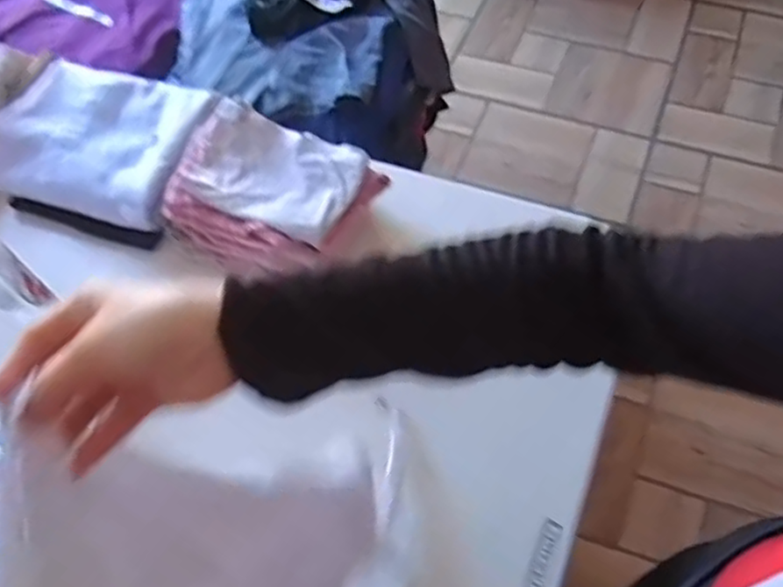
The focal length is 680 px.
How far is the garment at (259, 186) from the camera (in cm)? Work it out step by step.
Edges: (183, 150), (345, 234)
True size ≈ 19.2 cm
Size in the image = √((345 - 183)² + (234 - 150)²) = 182 px
Depth = focal length · true size / size in the image = 680 · 19.2 / 182 = 71.7 cm
